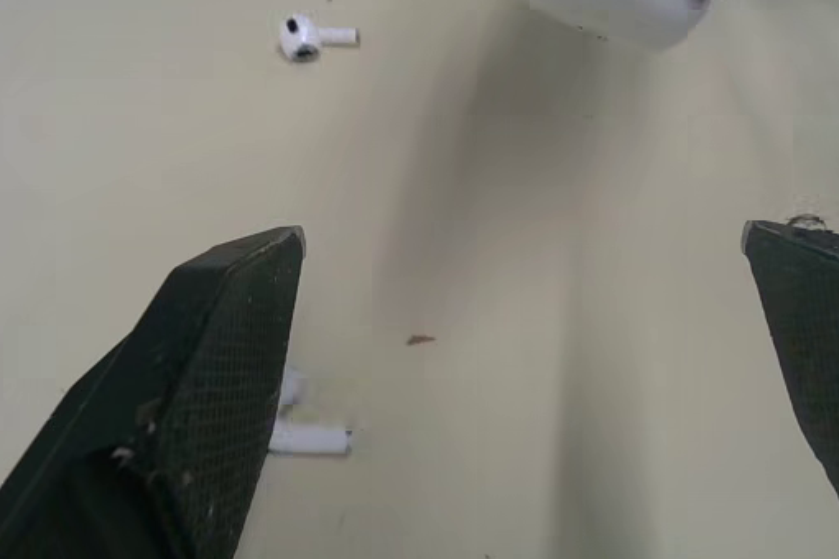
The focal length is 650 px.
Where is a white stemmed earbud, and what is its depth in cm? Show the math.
Location: (303, 38)
Opposite edges: (280, 37), (357, 37)
Size in the image = 357 - 280 = 77 px
True size ≈ 2.9 cm
Depth = focal length * true size / size in the image = 650 * 2.9 / 77 = 24.5 cm
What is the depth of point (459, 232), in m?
0.192
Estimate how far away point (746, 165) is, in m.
0.227
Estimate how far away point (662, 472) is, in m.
0.150
